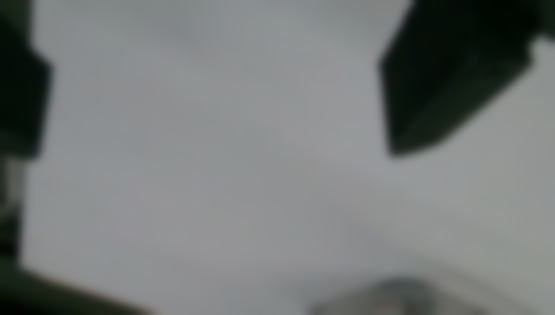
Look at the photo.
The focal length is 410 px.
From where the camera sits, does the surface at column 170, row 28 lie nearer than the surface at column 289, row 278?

yes

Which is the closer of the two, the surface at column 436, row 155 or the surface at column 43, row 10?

the surface at column 43, row 10

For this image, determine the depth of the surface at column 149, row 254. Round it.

34 cm

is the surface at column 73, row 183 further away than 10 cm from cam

yes

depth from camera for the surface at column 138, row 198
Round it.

27 cm

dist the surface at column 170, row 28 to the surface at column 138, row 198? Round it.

14 cm

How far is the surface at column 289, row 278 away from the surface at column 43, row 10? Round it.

26 cm

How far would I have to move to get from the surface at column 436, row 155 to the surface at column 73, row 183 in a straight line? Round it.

23 cm

